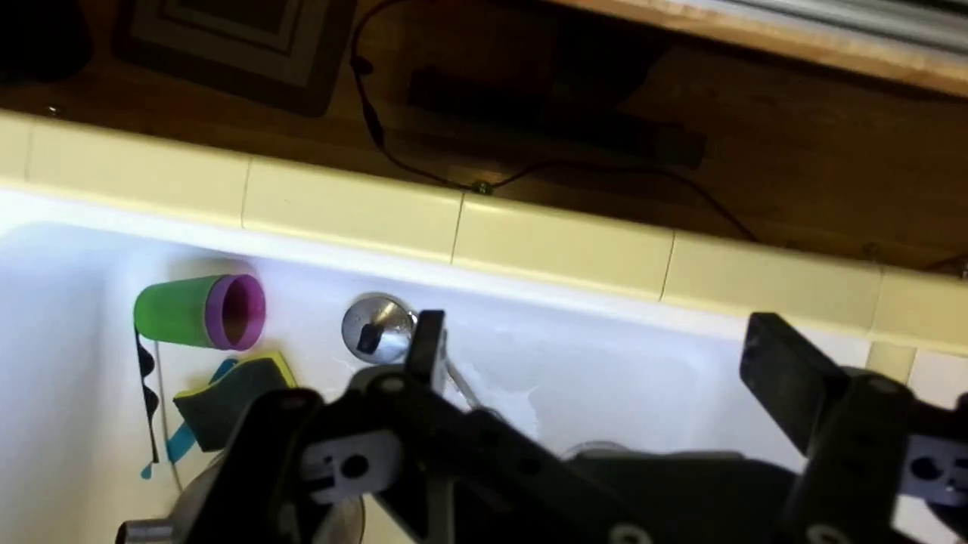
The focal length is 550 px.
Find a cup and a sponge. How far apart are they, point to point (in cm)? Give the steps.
Cup: at (178, 312), depth ≈ 56.2 cm
Sponge: at (227, 400), depth ≈ 60.4 cm
Gap across the image ≈ 10.3 cm
Depth gap = 60.4 - 56.2 = 4.2 cm
Distance = √(gap across the image² + depth gap²) = √(10.3² + 4.2²) = 11.1 cm
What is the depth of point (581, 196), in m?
1.379
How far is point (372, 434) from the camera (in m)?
0.111
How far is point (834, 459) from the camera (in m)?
0.086
